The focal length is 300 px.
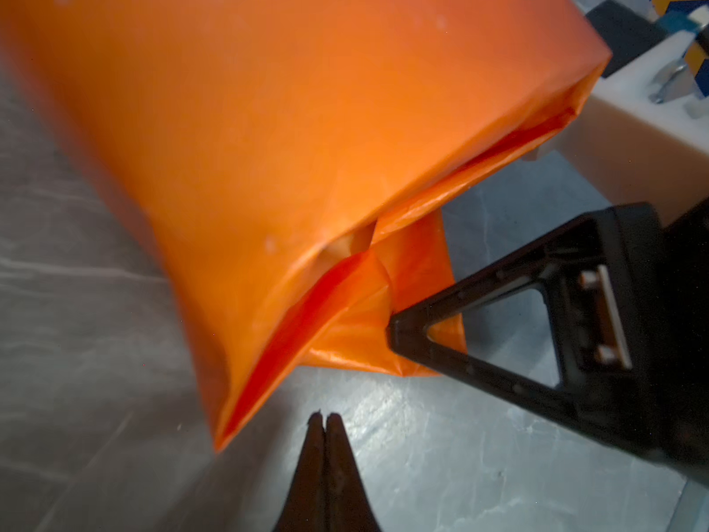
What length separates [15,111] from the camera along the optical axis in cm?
9.2

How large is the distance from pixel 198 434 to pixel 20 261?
0.078 meters

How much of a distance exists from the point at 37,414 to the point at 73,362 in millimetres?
15

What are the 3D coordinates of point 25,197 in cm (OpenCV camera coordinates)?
(-11.0, -2.1, 8.9)

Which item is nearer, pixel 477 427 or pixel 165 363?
pixel 165 363

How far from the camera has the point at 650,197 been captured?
115 mm

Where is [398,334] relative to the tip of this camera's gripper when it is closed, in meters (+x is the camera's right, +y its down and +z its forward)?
(0.028, -0.022, 0.034)

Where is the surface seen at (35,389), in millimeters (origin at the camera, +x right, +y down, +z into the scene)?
(-96, 35, 81)

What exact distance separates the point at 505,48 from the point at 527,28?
0.50 inches

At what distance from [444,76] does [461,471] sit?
14.8cm

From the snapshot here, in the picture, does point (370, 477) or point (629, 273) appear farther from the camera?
point (370, 477)

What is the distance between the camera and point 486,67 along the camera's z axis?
0.216ft

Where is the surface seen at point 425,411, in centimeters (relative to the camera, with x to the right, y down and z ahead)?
(3.1, 6.1, 13.8)

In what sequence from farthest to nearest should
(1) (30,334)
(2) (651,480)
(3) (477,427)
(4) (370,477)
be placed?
(2) (651,480), (3) (477,427), (4) (370,477), (1) (30,334)

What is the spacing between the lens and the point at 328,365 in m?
0.115

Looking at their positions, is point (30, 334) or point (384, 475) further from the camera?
point (384, 475)

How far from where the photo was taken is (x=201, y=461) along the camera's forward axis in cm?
9.7

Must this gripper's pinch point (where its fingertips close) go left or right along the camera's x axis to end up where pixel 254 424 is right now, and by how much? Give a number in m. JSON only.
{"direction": "left", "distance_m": 0.027}

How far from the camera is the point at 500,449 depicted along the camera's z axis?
0.499 ft

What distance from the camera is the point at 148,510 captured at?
0.289 feet

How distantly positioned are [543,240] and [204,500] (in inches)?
5.45

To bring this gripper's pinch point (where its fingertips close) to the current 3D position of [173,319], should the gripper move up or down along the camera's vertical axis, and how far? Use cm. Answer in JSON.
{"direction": "up", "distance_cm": 3.1}

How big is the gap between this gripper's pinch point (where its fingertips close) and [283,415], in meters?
0.024

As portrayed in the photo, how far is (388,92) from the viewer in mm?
53

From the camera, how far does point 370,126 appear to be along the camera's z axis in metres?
0.050

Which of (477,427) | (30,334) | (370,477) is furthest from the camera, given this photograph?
(477,427)

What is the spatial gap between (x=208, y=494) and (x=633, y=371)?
0.425 ft
